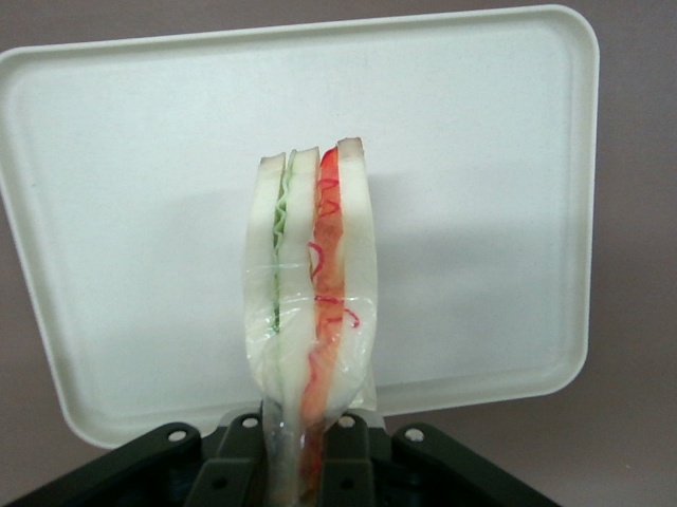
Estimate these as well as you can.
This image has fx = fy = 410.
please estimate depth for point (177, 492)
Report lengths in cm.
10.5 cm
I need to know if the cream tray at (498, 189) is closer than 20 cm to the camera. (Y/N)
N
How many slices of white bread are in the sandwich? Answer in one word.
Three
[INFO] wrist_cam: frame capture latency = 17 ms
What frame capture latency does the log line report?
The log line reports a frame capture latency of 17 ms.
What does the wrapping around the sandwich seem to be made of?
Clear plastic film
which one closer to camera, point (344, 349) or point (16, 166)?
point (344, 349)
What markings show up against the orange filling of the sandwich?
Thin, curly red strands
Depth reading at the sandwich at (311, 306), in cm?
13.0 cm
